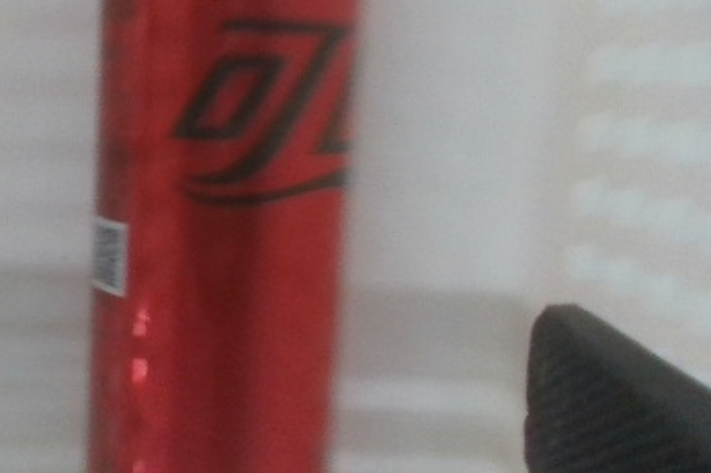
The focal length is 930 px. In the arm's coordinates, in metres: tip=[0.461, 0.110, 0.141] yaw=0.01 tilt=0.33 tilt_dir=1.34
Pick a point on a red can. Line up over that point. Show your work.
Red can: pixel (224, 195)
Going straight down, the gripper lands at: (220, 301)
Error right in the image ≈ 0.002 m
Error up in the image ≈ 0.021 m
Image right, in the arm's axes = (cos(yaw), sin(yaw)) = (cos(0.01), sin(0.01)) = (1.000, 0.010)
Image up, in the arm's axes = (-sin(yaw), cos(yaw)) = (-0.010, 1.000)
Move = error right × image right + error up × image up = 0.002 × (1.000, 0.010) + 0.021 × (-0.010, 1.000) = (0.002, 0.021) m
Target = tip + move = (0.461, 0.110) + (0.002, 0.021) = (0.463, 0.131) m
Distance to move = √(0.002² + 0.021²) = 0.021 m
Lined up already (within 0.02 m)? 0.021 ≥ 0.02, so no
